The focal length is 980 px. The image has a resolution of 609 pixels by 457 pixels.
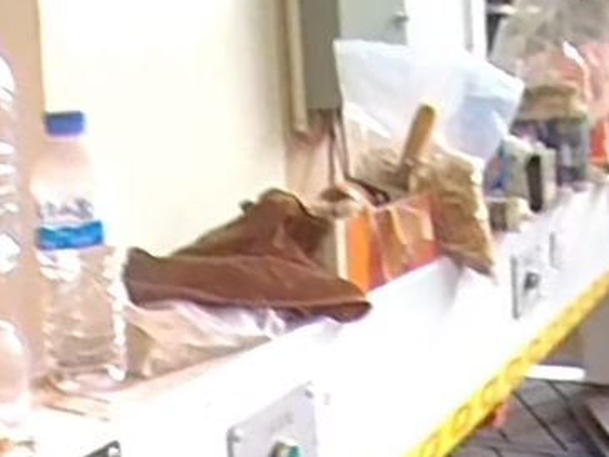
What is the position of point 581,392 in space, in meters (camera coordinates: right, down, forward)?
(0.595, 0.353, 2.189)

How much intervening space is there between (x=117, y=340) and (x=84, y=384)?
0.141 feet

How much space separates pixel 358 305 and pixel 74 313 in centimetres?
32.5

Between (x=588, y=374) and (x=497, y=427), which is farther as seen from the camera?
(x=588, y=374)

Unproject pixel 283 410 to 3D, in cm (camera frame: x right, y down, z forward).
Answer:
(-1.9, 16.3, 88.7)

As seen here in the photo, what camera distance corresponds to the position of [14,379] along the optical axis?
68.3 cm

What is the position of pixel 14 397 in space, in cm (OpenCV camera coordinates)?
(-20.7, 12.1, 69.1)

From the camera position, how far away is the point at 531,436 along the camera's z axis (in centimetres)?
195.7

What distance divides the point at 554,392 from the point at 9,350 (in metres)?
1.74

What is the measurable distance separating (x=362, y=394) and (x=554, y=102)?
74.4 cm

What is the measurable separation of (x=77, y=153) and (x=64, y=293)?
10.8cm

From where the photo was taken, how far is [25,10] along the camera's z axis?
2318 mm

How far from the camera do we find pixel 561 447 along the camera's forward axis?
1.90 metres

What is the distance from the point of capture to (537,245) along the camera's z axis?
5.310 ft

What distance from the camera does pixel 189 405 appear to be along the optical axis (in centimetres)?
75.2

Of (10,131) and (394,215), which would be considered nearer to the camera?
(10,131)

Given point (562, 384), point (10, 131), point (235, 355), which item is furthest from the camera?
point (562, 384)

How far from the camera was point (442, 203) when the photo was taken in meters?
1.25

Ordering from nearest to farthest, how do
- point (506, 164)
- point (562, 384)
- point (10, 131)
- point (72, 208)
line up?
point (10, 131) → point (72, 208) → point (506, 164) → point (562, 384)

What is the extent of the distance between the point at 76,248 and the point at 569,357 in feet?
5.65

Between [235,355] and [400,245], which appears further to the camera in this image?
[400,245]

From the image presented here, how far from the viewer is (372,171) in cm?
126.7

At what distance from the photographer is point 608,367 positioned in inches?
91.83
